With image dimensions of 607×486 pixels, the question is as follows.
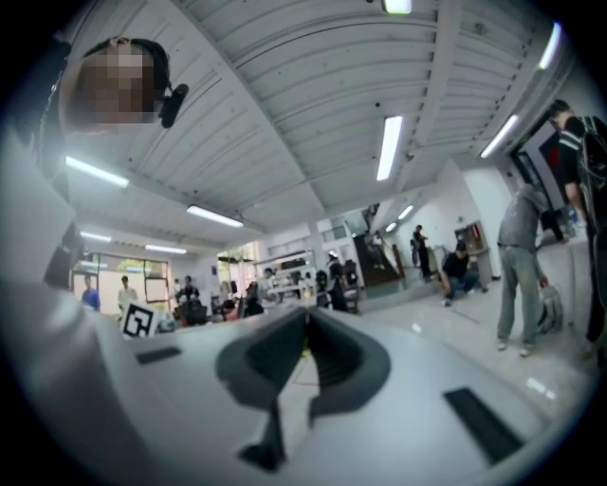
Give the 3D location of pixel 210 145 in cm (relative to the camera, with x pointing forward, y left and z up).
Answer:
(137.7, 120.0, 117.5)

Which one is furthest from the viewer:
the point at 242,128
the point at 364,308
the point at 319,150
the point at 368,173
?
the point at 364,308

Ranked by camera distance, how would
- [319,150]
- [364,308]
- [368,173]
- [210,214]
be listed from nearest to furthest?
1. [319,150]
2. [210,214]
3. [368,173]
4. [364,308]

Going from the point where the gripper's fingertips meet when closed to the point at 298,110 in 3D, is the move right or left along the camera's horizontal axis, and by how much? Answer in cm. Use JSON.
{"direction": "left", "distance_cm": 8.5}

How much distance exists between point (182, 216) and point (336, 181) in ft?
11.327

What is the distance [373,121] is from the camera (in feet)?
4.817

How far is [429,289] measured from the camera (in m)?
2.727

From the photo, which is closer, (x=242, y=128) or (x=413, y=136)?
(x=242, y=128)

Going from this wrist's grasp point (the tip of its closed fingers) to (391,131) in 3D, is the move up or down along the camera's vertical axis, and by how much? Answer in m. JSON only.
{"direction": "up", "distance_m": 1.251}

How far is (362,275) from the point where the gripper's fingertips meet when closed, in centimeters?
582.2

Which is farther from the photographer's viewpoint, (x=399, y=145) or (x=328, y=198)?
(x=328, y=198)

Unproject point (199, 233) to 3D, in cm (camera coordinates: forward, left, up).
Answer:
(352.9, 307.4, 20.2)

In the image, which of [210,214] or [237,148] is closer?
[237,148]

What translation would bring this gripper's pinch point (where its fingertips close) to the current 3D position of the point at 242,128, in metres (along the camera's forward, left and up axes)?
(1.209, 0.736, 1.344)

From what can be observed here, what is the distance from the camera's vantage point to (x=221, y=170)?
5.965 feet

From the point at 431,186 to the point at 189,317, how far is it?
646.2 centimetres

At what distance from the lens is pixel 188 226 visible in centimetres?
300.2

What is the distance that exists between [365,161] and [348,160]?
1.019ft

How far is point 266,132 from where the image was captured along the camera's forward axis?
4.171 ft

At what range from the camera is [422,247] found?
3518 mm

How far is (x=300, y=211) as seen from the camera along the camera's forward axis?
381.3 cm

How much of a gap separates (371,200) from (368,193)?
0.220 metres

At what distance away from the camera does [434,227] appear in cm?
339.3

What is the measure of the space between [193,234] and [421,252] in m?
6.726

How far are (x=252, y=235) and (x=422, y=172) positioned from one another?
507.0 centimetres

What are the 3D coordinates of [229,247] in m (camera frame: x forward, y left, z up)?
(4.592, 2.662, -0.252)

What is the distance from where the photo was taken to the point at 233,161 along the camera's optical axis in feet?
5.730
